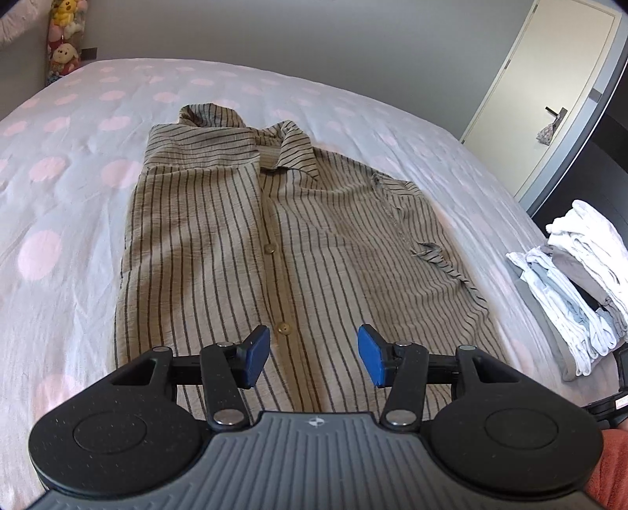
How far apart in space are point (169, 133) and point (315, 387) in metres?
0.398

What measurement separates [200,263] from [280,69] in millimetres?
1676

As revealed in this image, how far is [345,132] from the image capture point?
675 millimetres

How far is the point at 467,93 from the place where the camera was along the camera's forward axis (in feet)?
5.945

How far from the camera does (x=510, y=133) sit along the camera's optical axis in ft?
5.587

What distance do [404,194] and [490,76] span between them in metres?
2.207

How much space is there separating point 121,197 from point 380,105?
43.31 inches

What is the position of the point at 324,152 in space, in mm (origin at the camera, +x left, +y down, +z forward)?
(-14, -198, 506)

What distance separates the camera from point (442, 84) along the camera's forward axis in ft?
5.694

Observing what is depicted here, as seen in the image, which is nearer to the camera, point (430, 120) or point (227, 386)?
point (227, 386)

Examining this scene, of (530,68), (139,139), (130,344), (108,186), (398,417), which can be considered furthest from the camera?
(530,68)

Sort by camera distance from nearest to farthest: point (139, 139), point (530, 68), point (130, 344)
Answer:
1. point (130, 344)
2. point (139, 139)
3. point (530, 68)

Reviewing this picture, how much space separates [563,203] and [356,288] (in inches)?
76.52

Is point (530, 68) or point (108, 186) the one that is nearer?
point (108, 186)

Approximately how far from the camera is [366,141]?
68.4cm

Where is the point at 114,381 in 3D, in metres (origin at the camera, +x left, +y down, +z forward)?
(0.060, 0.036, 0.066)

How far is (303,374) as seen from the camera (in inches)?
9.59

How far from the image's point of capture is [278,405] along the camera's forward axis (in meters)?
0.216

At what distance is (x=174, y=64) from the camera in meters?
0.741

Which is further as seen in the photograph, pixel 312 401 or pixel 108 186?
pixel 108 186

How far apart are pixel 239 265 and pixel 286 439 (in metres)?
0.243

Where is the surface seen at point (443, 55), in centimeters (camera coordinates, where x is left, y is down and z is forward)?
(-91.1, -146.7, 156.2)

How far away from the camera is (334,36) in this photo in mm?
1383
